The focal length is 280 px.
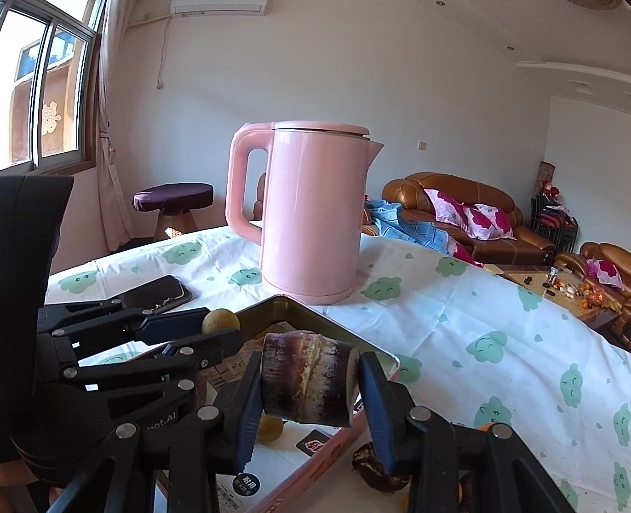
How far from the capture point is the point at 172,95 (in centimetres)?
184.8

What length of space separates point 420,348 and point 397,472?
263 mm

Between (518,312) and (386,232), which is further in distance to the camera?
(386,232)

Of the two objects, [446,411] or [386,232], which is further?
[386,232]

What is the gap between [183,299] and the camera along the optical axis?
0.329 m

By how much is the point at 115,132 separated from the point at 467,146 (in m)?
3.562

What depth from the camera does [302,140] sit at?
0.991 ft

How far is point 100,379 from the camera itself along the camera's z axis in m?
0.082

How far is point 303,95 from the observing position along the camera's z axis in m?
2.173

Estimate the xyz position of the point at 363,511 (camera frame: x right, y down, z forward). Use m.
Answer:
(0.034, 0.168, 0.128)

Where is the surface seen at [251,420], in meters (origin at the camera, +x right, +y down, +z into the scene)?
(-0.021, 0.053, 0.079)

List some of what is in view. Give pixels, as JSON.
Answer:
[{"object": "dark brown fruit", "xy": [377, 470]}]

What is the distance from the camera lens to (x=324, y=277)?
1.179 ft

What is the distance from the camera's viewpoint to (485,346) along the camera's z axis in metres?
0.301

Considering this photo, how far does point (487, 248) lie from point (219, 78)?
2.674 metres

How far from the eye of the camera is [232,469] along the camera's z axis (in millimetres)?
56

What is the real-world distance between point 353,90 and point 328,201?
245.0 centimetres

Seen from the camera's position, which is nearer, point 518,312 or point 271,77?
point 518,312
